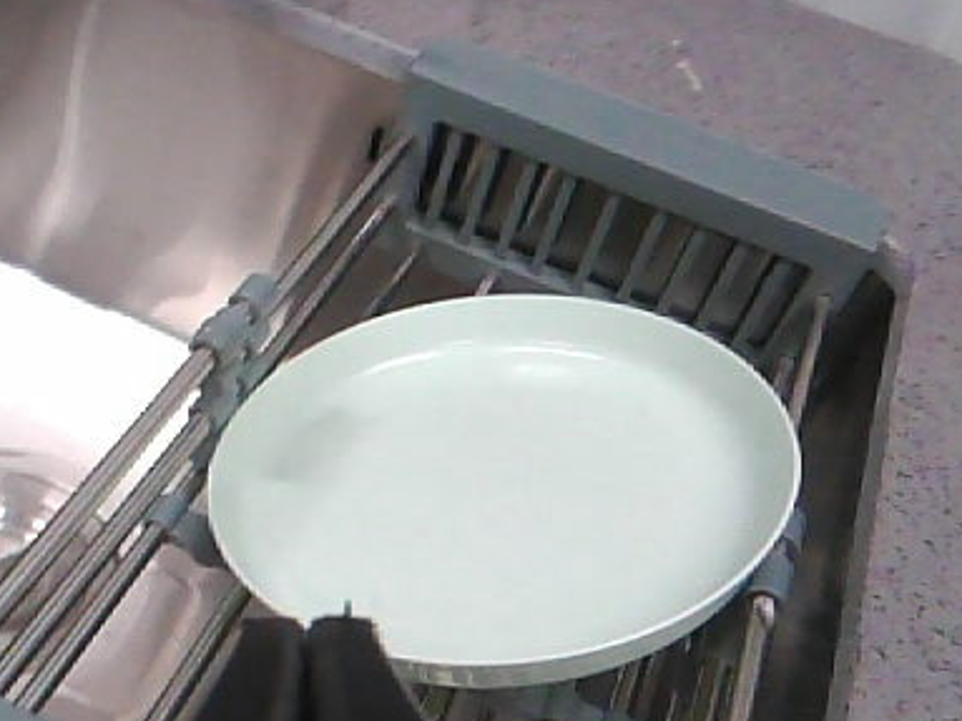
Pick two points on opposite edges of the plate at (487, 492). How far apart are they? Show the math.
Actual span ~ 17.5 cm
Edge pixels: (209, 492), (794, 492)
Apparent span = 794 - 209 = 585 px
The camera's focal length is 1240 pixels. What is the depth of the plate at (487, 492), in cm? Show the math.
Distance from the camera = focal length * actual span / apparent span = 1240 * 17.5 / 585 = 37.1 cm
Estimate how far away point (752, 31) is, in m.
0.57
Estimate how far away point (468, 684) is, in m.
0.33
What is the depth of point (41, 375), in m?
0.63
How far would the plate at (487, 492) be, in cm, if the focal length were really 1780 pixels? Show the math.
Distance from the camera = focal length * actual span / apparent span = 1780 * 17.5 / 585 = 53.2 cm
